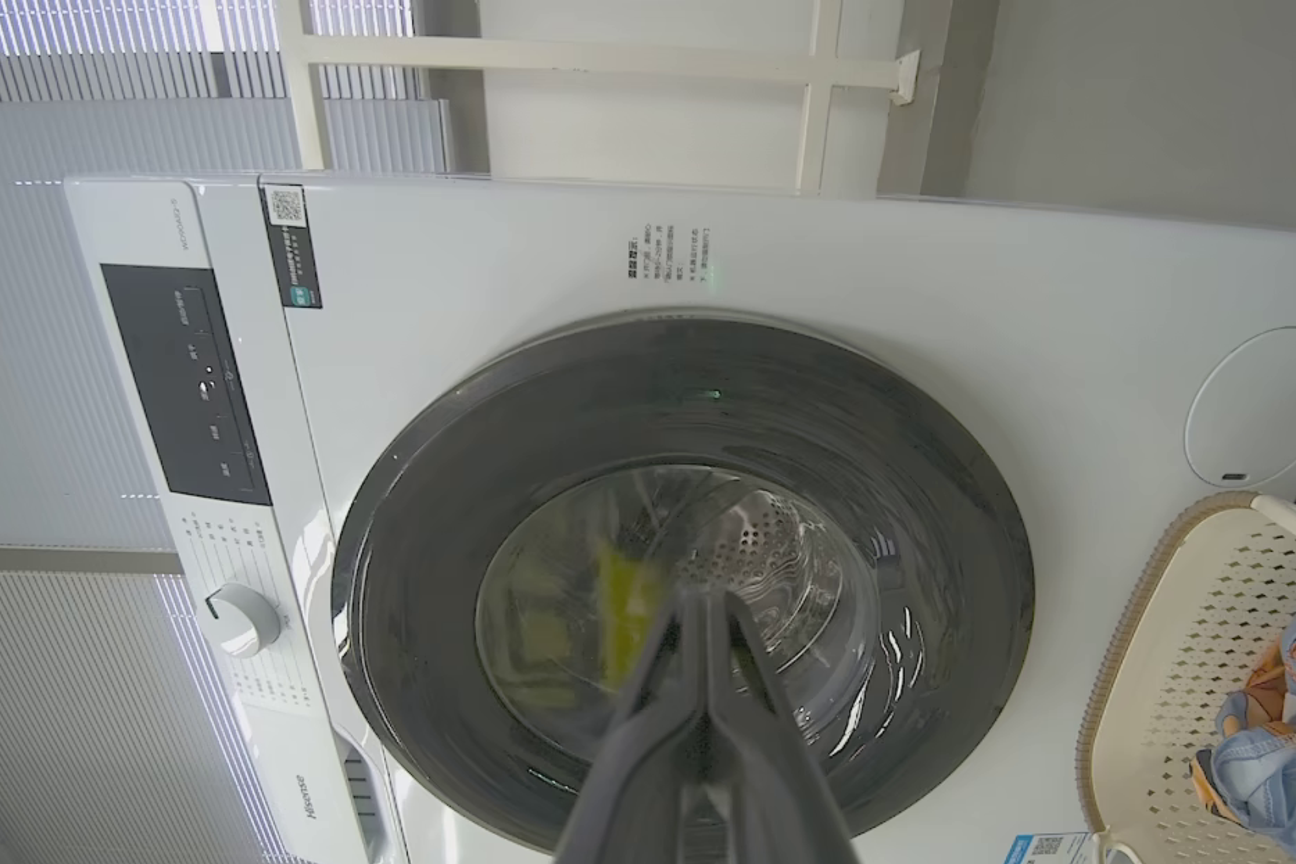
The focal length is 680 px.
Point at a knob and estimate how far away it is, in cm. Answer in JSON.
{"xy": [237, 628], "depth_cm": 51.3}
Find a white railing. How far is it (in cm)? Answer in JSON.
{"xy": [817, 67], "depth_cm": 106.0}
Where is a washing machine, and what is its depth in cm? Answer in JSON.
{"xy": [522, 404], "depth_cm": 36.8}
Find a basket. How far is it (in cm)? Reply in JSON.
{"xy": [1243, 563], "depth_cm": 43.1}
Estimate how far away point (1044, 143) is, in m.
0.797
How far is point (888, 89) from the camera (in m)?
1.073
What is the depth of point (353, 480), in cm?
46.1
